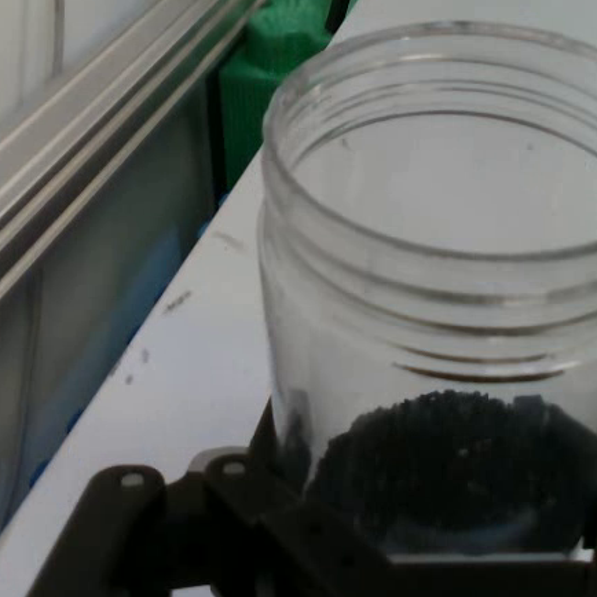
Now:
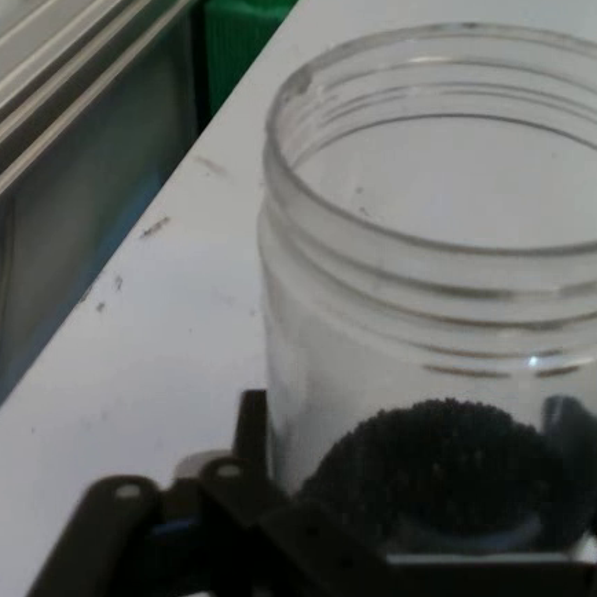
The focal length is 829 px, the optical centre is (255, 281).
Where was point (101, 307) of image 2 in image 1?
[129, 379]
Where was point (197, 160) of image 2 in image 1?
[216, 235]
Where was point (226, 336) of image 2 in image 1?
[246, 406]
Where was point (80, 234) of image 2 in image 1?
[103, 290]
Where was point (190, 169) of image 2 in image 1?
[209, 245]
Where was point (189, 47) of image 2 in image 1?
[205, 107]
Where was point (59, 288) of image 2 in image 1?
[84, 342]
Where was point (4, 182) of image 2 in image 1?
[35, 252]
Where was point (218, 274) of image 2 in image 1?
[237, 345]
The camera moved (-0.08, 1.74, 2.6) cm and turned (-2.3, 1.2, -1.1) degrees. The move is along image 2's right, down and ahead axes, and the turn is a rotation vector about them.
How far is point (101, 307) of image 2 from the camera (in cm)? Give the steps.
Same point in image 1: (129, 379)
Lens distortion: small
Without the rotation = (129, 379) rotated by (2.3, -1.2, 1.1) degrees = (110, 343)
Disparity in y = 343 − 307 = 36 px
Pixels from centre = 343 − 281 = 62 px
Depth = (focal length × move down − pixels from centre × move ahead) / disparity = (829 × 1.74 − 62 × 2.6) / 36 = (1442.46 − 161.2) / 36 = 1281.26 / 36 = 35.6 cm
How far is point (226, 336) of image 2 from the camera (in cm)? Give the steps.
Same point in image 1: (246, 406)
Lens distortion: small
Without the rotation = (246, 406) rotated by (2.3, -1.2, 1.1) degrees = (227, 372)
Disparity in y = 372 − 336 = 36 px
Pixels from centre = 372 − 281 = 91 px
Depth = (focal length × move down − pixels from centre × move ahead) / disparity = (829 × 1.74 − 91 × 2.6) / 36 = (1442.46 − 236.6) / 36 = 1205.86 / 36 = 33.5 cm
